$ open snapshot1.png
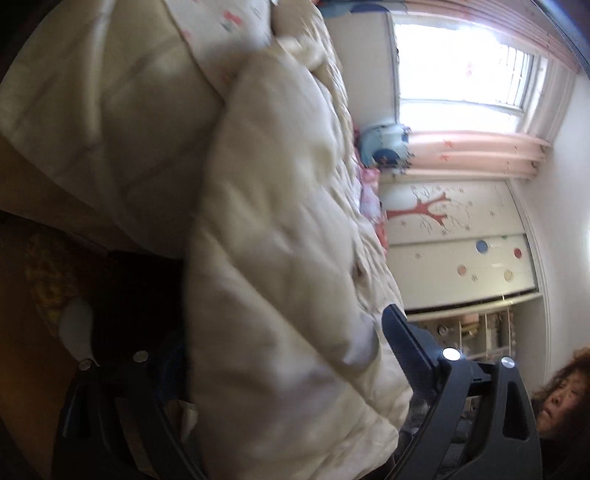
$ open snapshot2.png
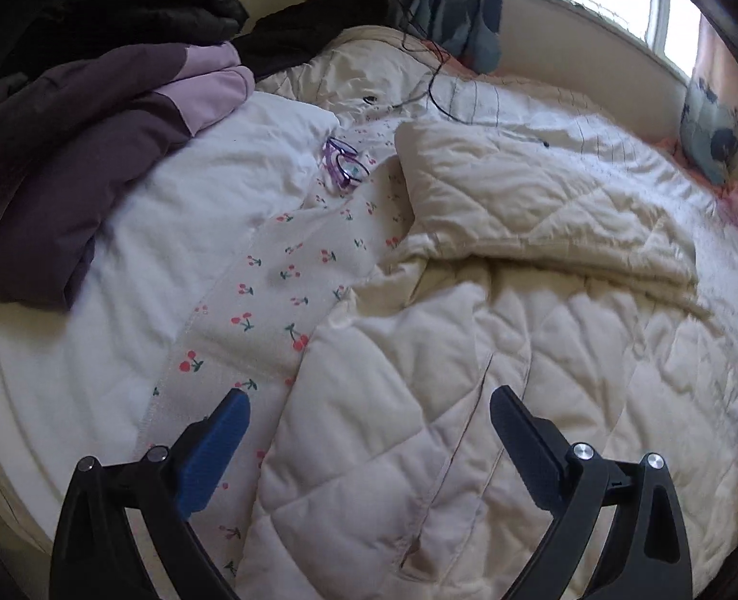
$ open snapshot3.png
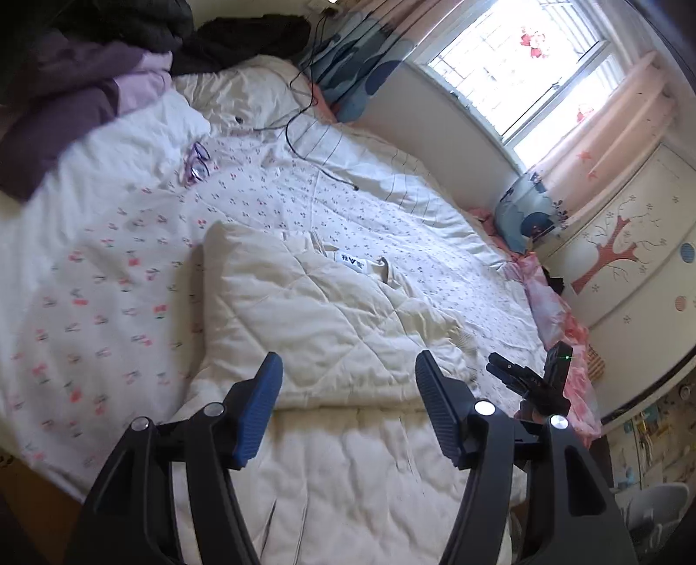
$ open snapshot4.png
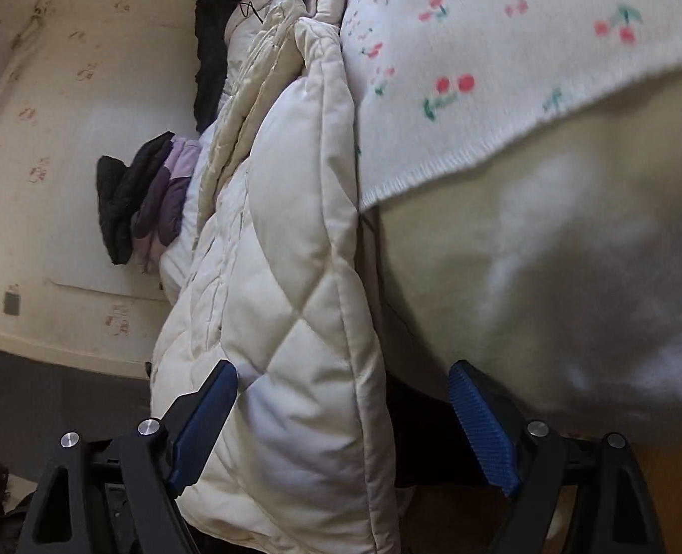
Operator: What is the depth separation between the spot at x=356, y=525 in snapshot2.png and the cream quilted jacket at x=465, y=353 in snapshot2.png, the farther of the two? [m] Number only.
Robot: 0.07
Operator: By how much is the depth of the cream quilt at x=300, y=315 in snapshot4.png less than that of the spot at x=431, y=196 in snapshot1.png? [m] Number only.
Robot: 1.83
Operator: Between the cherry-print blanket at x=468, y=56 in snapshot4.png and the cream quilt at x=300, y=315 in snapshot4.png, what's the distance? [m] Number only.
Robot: 0.11
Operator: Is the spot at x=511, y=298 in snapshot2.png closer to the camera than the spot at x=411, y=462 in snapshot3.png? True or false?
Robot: true
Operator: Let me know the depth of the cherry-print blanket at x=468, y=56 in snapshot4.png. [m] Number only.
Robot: 0.08
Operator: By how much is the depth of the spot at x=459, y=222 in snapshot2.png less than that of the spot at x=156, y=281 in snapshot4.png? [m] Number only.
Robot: 0.82
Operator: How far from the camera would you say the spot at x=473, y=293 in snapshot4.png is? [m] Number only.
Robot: 0.09
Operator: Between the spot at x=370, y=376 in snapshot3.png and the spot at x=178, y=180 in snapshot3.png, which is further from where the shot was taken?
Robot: spot at x=178, y=180 in snapshot3.png
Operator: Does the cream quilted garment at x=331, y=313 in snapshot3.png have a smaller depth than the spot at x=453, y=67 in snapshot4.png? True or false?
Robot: false
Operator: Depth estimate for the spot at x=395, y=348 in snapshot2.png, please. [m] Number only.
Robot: 0.16
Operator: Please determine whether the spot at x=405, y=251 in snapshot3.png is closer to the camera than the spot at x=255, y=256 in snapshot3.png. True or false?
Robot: false
